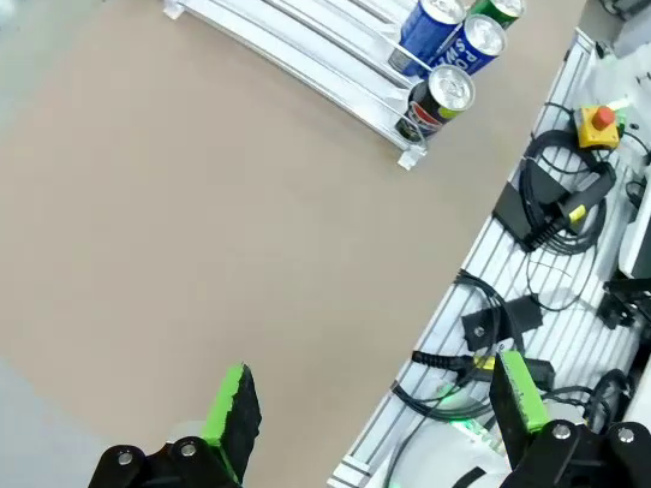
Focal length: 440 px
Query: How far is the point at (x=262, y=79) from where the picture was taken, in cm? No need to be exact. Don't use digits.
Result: fifty-one centimetres
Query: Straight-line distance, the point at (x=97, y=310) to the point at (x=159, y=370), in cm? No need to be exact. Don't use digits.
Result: ten centimetres
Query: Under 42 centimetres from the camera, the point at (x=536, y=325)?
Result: nope
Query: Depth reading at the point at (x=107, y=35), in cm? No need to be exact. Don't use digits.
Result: forty-eight centimetres
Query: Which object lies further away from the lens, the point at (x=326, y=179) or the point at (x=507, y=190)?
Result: the point at (x=507, y=190)
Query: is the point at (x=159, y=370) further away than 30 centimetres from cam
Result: yep
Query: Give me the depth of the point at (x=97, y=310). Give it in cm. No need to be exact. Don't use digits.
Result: forty-six centimetres
